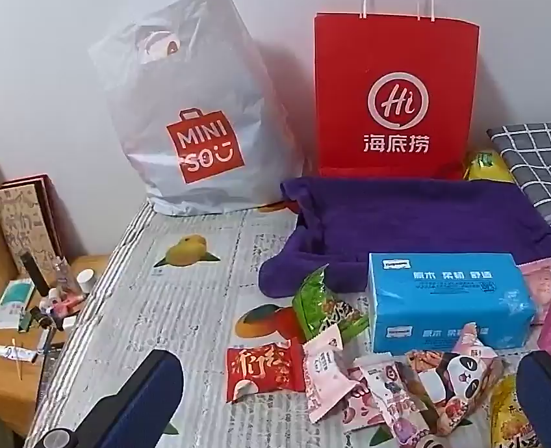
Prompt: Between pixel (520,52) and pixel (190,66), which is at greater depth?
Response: Looks like pixel (520,52).

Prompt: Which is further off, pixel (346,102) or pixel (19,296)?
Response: Pixel (19,296) is farther.

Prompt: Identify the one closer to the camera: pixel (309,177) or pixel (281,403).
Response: Pixel (281,403), I think.

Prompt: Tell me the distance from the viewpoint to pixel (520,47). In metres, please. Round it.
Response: Approximately 0.55 m.

